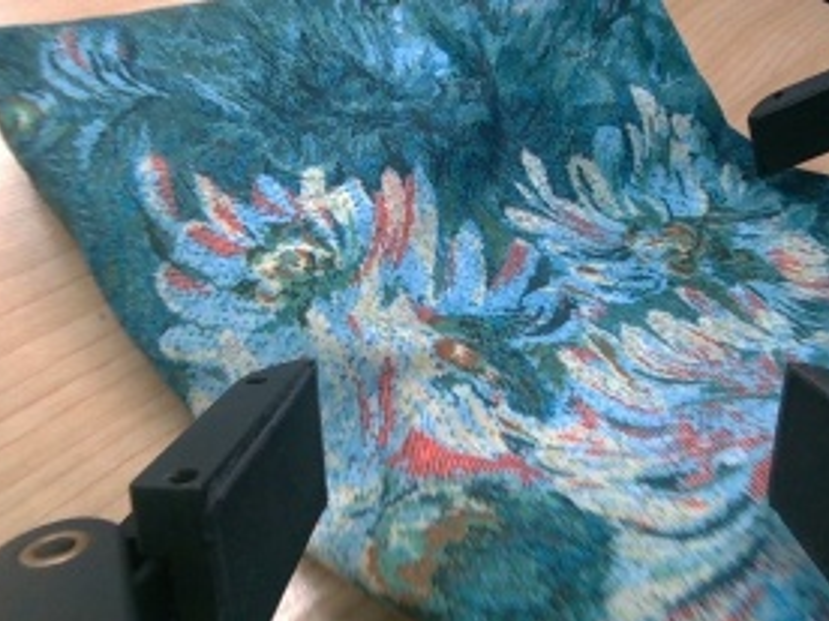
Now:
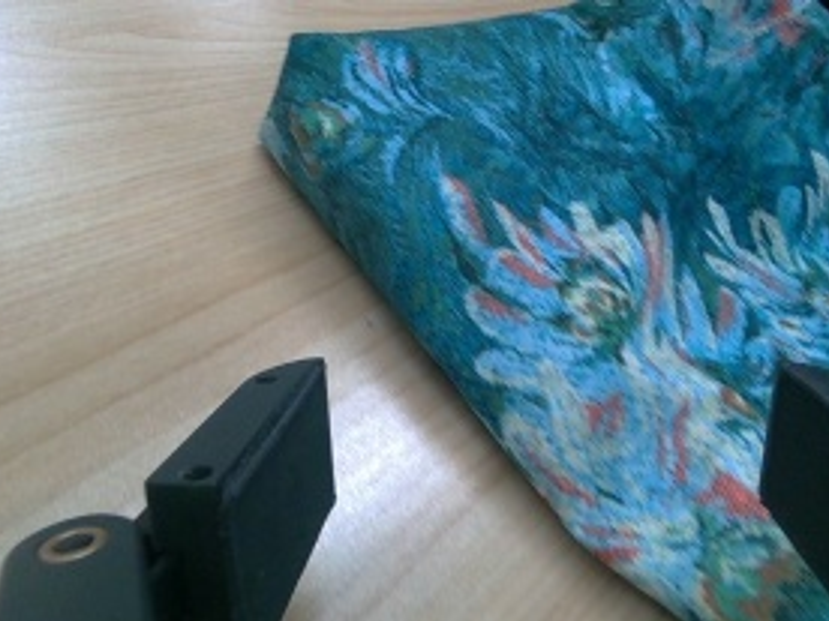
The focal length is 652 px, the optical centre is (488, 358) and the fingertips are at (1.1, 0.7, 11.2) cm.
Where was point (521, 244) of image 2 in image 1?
[216, 214]
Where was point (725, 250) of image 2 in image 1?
[536, 202]
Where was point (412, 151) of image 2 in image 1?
[116, 134]
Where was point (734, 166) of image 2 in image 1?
[547, 113]
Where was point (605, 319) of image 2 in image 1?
[293, 281]
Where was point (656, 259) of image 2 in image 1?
[397, 215]
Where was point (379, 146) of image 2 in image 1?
[73, 132]
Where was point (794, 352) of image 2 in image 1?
[587, 298]
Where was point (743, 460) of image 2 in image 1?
[445, 416]
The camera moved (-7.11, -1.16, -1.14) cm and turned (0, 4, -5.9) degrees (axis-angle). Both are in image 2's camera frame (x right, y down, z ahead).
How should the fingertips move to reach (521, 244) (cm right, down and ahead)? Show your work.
Same point in image 1: (216, 214)
Lens distortion: small
Corrected for the turn = (216, 214) rotated by (0, -4, 5.9) degrees = (178, 179)
Shift in x = 178 - 521 = -343 px
Pixels from centre = 178 - 488 = -310 px
Depth = (focal length * move right - pixels from centre * move ahead) / shift = (652 * (-7.11) - (-310) * (-1.14)) / (-343) = (-4635.72 - 353.4) / (-343) = -4989.12 / (-343) = 14.5 cm
Right of the camera = (x - centre x) * depth / focal length = (521 - 488) * 14.5 / 652 = 0.7 cm
Down from the camera = (y - centre y) * depth / focal length = (244 - 358) * 14.5 / 652 = -2.5 cm
From the fingertips = (right, down, depth) - fingertips = (0.7, -2.5, 14.5) - (1.1, 0.7, 11.2) = (-0.4, -3.2, 3.3) cm
Between the fingers? no
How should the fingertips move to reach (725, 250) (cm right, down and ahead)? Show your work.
Same point in image 1: (536, 202)
Lens distortion: small
Corrected for the turn = (536, 202) rotated by (0, -4, 5.9) degrees = (506, 206)
Shift in x = 506 - 725 = -219 px
Pixels from centre = 506 - 488 = 18 px
Depth = (focal length * move right - pixels from centre * move ahead) / shift = (652 * (-7.11) - 18 * (-1.14)) / (-219) = (-4635.72 - (-20.52)) / (-219) = -4615.2 / (-219) = 21.1 cm
Right of the camera = (x - centre x) * depth / focal length = (725 - 488) * 21.1 / 652 = 7.7 cm
Down from the camera = (y - centre y) * depth / focal length = (250 - 358) * 21.1 / 652 = -3.5 cm
From the fingertips = (right, down, depth) - fingertips = (7.7, -3.5, 21.1) - (1.1, 0.7, 11.2) = (6.6, -4.2, 9.9) cm
Between the fingers? no
